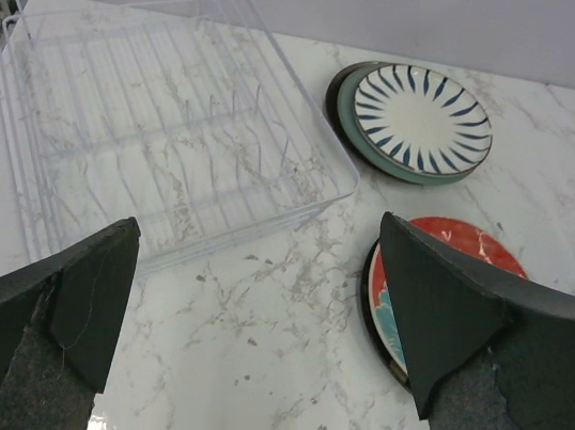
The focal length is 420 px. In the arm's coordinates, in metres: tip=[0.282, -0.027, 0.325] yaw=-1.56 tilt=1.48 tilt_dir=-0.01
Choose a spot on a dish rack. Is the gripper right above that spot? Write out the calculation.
Dish rack: pixel (155, 107)
Where the gripper would land: (193, 373)
Error right in the image ≈ -0.080 m
Error up in the image ≈ 0.322 m
Image right, in the arm's axes = (cos(yaw), sin(yaw)) = (cos(-1.56), sin(-1.56)) = (0.011, -1.000)
Image up, in the arm's axes = (-sin(yaw), cos(yaw)) = (1.000, 0.011)
Move = error right × image right + error up × image up = -0.080 × (0.011, -1.000) + 0.322 × (1.000, 0.011) = (0.321, 0.084) m
Target = tip + move = (0.282, -0.027) + (0.321, 0.084) = (0.603, 0.057) m
Distance to move = √(0.321² + 0.084²) = 0.332 m
Lined up (within 0.02 m)? 0.332 ≥ 0.02, so no
